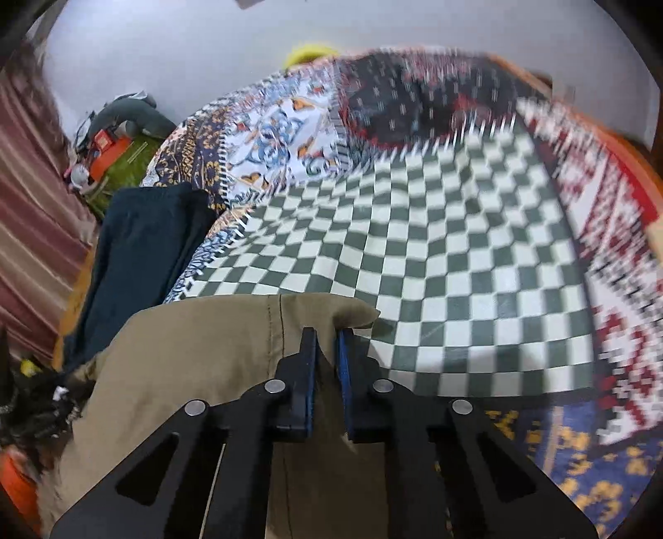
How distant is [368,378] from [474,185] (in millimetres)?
172

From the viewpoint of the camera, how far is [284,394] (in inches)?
3.06

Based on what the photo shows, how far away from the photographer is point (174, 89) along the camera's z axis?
95.7 cm

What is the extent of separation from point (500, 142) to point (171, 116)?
65.44 inches

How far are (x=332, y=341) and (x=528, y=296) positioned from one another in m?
0.120

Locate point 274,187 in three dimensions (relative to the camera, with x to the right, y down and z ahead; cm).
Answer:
(-6.1, -10.8, 30.0)

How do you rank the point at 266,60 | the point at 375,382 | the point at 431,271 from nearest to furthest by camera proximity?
the point at 375,382 < the point at 431,271 < the point at 266,60

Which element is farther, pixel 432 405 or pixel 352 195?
pixel 352 195

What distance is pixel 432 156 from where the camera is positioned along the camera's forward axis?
0.208 meters

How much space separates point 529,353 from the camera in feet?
0.335

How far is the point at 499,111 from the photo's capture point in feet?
0.541

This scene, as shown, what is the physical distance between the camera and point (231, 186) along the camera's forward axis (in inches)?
13.87

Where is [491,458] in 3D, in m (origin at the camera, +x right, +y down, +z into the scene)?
(0.047, 0.052, 0.047)

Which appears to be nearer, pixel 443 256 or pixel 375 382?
pixel 375 382

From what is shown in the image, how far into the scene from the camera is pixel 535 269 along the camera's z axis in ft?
0.394

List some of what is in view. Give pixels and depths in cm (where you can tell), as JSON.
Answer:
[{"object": "quilt", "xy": [435, 249], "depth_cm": 17.1}, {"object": "khaki pants", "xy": [199, 357], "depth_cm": 13.6}, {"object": "wall", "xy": [83, 69]}]

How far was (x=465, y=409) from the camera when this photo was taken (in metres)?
0.063

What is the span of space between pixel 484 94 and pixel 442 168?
0.367ft
